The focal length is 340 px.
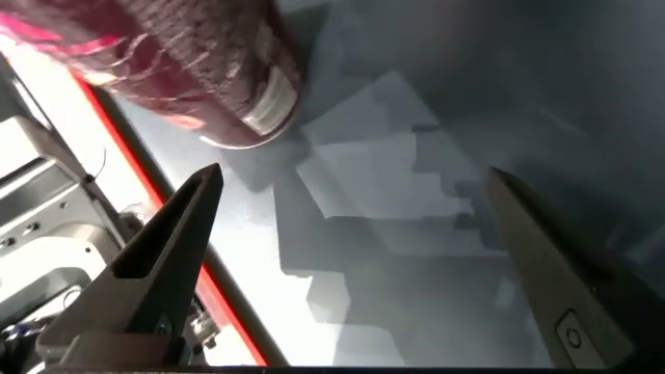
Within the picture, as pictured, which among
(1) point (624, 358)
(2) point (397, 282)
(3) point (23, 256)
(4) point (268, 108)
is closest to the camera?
(1) point (624, 358)

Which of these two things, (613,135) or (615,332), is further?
(613,135)

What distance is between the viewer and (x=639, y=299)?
0.232ft

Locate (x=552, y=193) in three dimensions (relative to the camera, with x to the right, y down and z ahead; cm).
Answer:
(11.9, 0.3, 18.1)

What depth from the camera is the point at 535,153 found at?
0.606 feet

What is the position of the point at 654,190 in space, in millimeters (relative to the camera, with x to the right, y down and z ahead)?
(173, 2, 180)

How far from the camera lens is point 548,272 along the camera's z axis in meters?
0.087

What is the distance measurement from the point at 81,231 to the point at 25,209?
0.068 metres

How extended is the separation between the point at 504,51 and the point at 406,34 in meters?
0.056

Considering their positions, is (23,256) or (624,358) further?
(23,256)

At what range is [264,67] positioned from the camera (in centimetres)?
13.2

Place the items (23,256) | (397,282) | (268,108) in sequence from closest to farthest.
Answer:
(268,108), (397,282), (23,256)

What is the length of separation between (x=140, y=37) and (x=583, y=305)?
117 millimetres

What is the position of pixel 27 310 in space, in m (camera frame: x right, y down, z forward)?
(-0.305, 0.124, 0.340)

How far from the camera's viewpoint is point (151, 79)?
3.69 inches

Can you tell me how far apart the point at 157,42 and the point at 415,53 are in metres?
0.151

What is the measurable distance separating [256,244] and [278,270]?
19mm

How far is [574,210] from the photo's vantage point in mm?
180

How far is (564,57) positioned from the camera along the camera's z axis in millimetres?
191

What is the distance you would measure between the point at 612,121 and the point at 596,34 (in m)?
0.051

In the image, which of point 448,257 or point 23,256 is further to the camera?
point 23,256

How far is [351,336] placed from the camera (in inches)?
7.01

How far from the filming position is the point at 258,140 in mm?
179
